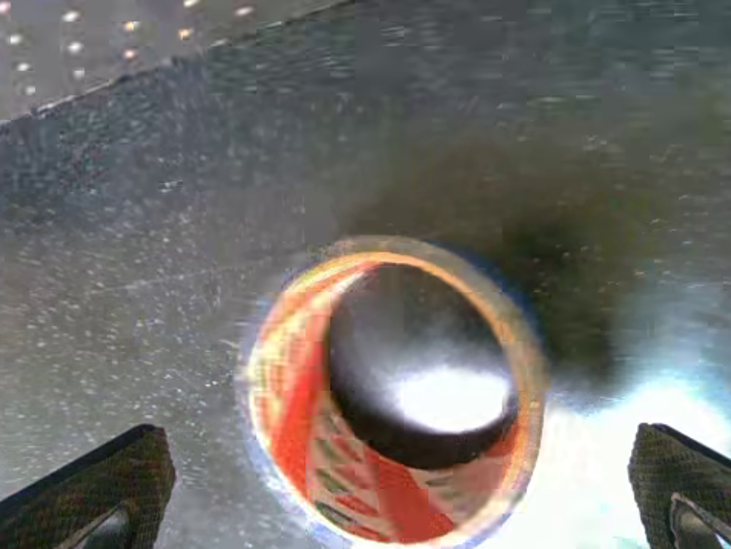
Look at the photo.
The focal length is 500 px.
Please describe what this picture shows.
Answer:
The picture shows a ring-shaped object resembling a roll of tape, with a red and white patterned interior, on a dark, shiny surface between two gripper fingers.
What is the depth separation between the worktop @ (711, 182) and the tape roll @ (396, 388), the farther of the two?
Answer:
about 3.7 cm
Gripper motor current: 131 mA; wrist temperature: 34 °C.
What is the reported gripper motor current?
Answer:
131 mA.
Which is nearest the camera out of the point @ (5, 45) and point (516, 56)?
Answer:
point (516, 56)
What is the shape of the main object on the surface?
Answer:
The object is shaped like a round, hollow ring.
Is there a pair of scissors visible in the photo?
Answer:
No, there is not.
